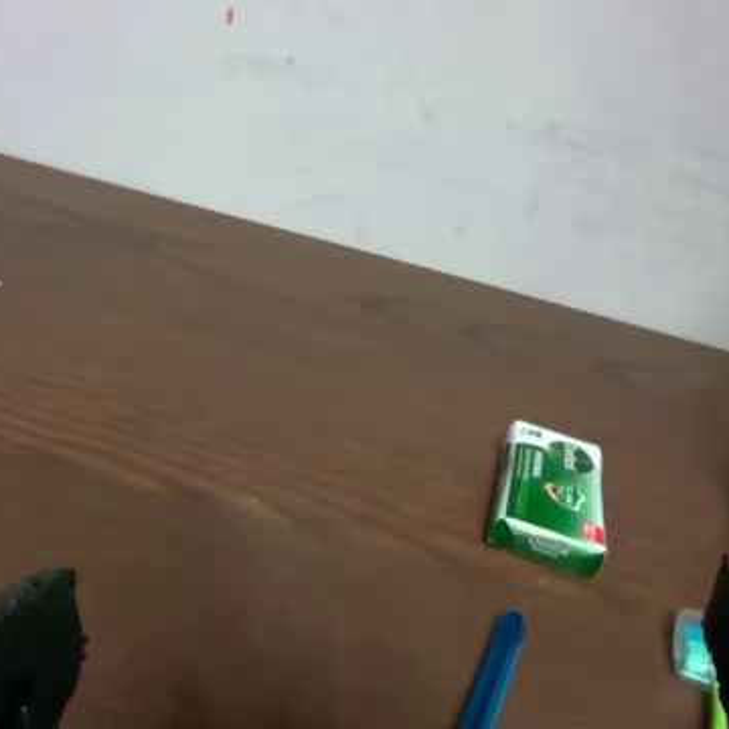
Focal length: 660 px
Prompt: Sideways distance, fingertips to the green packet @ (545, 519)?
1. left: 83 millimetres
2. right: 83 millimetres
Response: 2. right: 83 millimetres

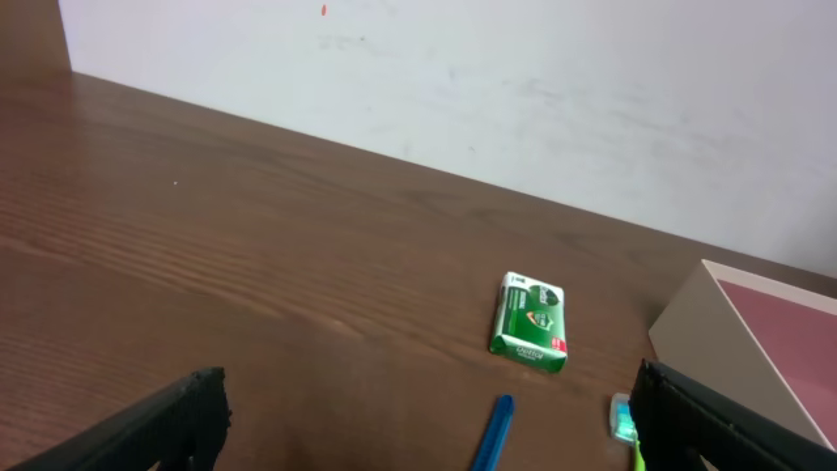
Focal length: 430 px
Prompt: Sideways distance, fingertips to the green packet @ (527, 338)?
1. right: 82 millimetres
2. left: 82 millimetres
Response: 1. right: 82 millimetres

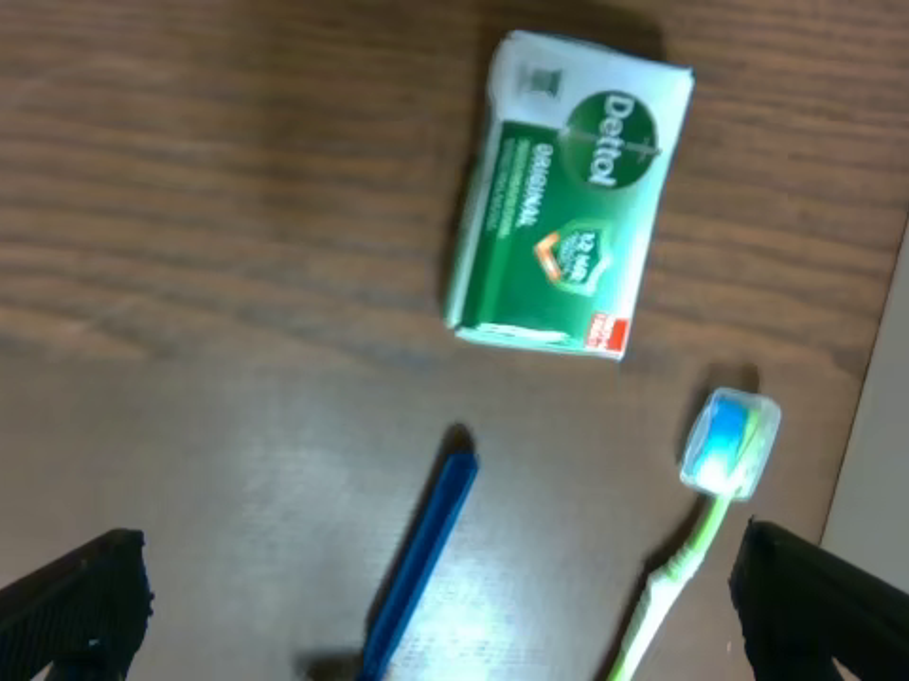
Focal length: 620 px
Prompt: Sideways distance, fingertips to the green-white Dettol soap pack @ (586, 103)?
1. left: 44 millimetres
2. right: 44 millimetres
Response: 2. right: 44 millimetres

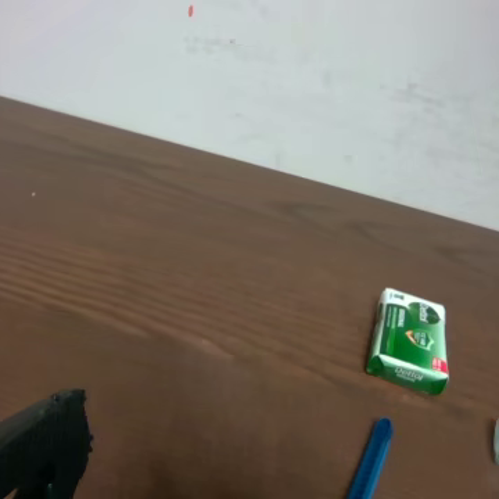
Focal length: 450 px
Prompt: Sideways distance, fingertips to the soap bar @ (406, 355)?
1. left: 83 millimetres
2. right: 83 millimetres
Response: 2. right: 83 millimetres

